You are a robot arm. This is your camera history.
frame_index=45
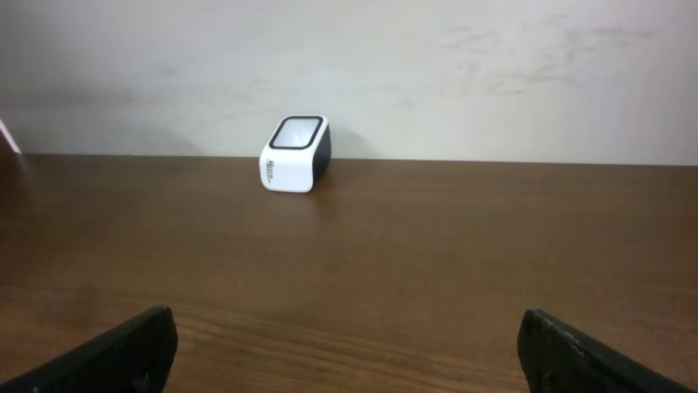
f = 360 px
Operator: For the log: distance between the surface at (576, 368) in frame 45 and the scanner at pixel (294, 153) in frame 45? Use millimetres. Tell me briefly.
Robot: Approximately 493 mm.
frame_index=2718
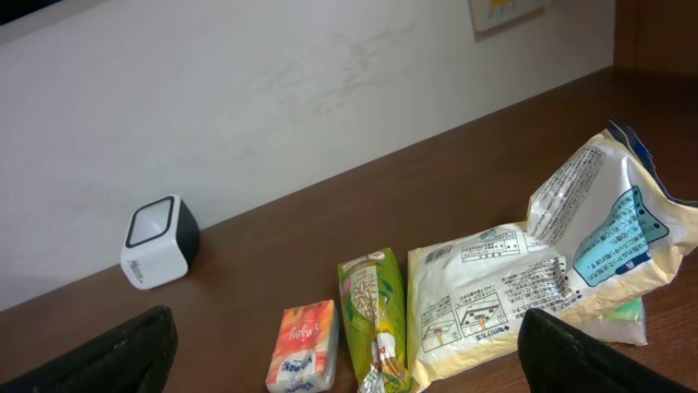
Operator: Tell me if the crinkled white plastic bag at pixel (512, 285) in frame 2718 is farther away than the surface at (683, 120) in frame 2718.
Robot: no
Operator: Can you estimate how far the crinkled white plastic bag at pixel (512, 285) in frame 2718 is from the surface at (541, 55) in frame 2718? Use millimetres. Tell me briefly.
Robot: Close to 538 mm.
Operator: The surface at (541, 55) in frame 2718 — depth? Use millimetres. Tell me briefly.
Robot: 606 mm, roughly.
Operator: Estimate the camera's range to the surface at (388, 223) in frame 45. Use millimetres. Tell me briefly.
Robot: Around 458 mm.
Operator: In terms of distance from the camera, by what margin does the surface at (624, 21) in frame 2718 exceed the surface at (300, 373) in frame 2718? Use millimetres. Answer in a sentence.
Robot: The surface at (624, 21) in frame 2718 is farther by 318 mm.
